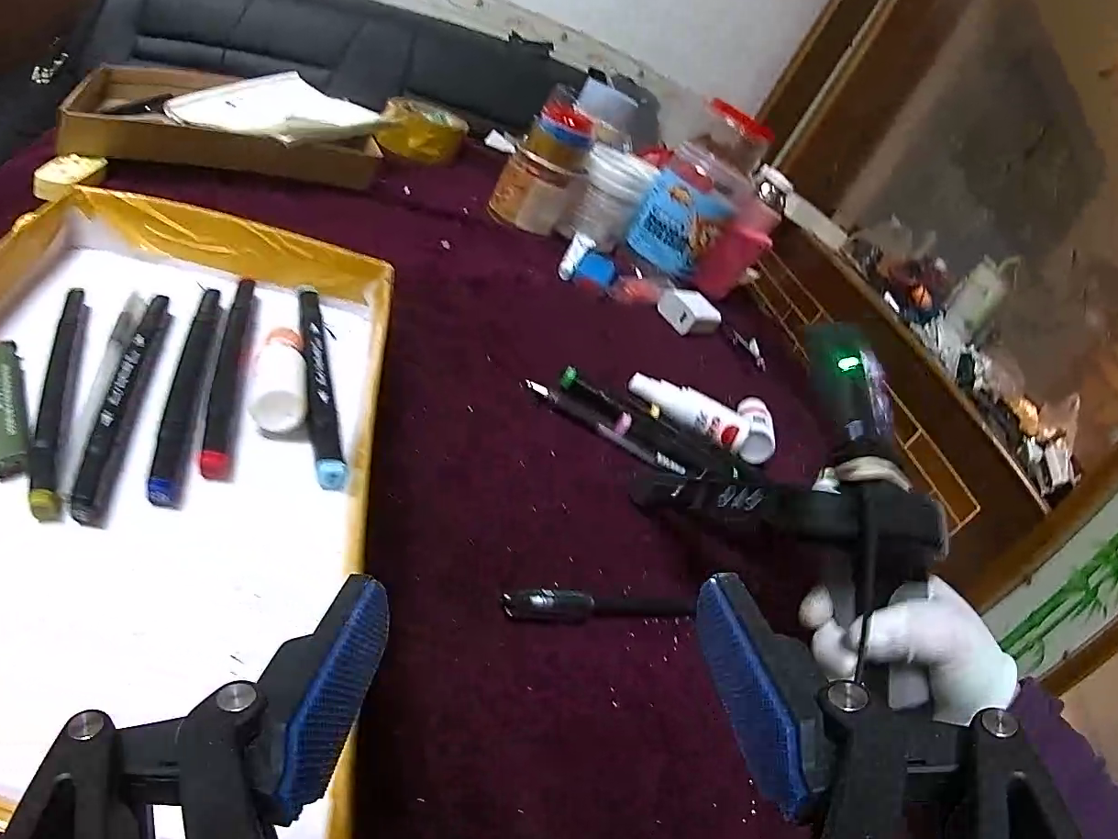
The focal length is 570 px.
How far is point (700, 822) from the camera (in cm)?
20.2
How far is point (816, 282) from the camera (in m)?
1.262
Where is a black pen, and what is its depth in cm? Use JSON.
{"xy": [180, 415], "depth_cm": 21.1}
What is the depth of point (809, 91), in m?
1.430
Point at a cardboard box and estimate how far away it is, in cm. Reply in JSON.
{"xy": [128, 133], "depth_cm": 30.5}
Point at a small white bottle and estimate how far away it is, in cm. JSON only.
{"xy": [694, 410], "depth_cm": 41.0}
